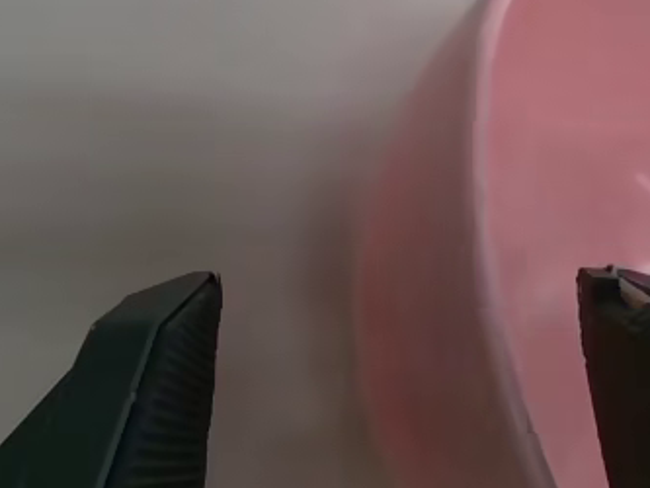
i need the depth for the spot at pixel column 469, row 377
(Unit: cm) 9.8 cm.
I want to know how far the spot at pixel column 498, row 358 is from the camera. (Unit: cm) 9.5 cm.
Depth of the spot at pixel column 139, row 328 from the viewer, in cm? 7.8 cm.
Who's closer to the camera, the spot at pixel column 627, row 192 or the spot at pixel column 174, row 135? The spot at pixel column 174, row 135.
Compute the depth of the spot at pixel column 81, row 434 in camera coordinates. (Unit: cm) 6.6 cm.
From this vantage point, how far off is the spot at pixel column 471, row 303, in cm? 9.7 cm.
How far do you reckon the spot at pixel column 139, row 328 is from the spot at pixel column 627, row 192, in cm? 15.0 cm.
